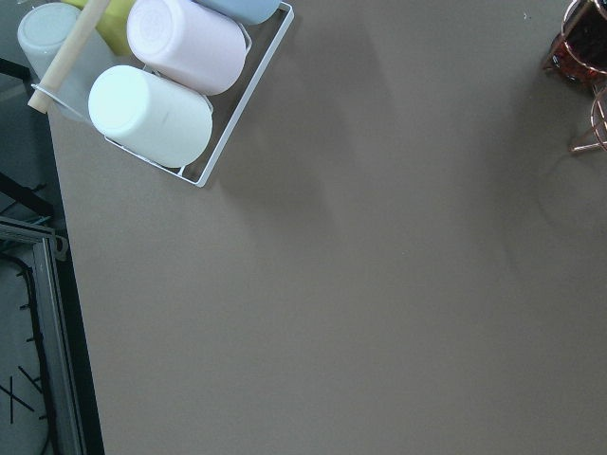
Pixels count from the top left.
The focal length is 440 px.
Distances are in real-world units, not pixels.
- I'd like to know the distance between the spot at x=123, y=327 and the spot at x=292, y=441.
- Looks like 21.2 centimeters.
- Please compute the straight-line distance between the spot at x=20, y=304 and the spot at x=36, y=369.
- Approximately 20.3 centimeters.
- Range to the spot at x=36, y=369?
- It's roughly 128.9 centimeters from the lens.
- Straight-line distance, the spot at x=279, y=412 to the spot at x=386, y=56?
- Around 38.6 centimeters, point to point.
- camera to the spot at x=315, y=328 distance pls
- It's roughly 44.0 centimeters from the lens.
